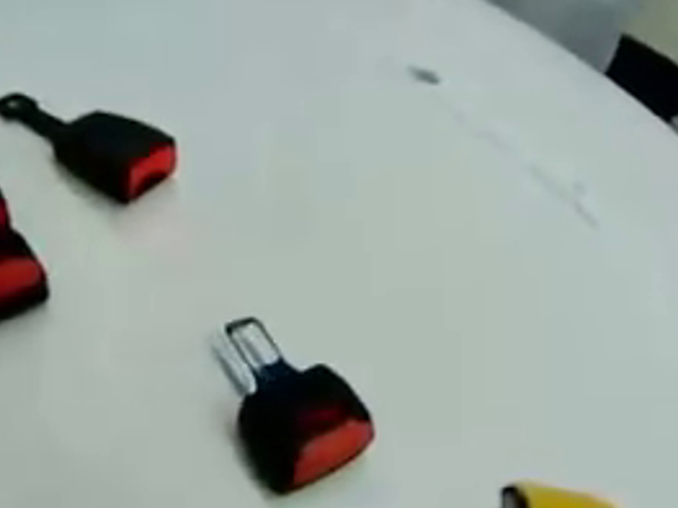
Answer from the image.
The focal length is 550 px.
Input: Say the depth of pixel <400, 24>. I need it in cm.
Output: 72.6 centimetres
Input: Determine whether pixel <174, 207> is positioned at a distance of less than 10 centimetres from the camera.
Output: No
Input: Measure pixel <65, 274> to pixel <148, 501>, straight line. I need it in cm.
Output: 13.2 centimetres
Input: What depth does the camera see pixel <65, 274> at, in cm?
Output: 26.3 centimetres
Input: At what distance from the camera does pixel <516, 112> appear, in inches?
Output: 24.6 inches
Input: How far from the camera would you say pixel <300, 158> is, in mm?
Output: 406 millimetres
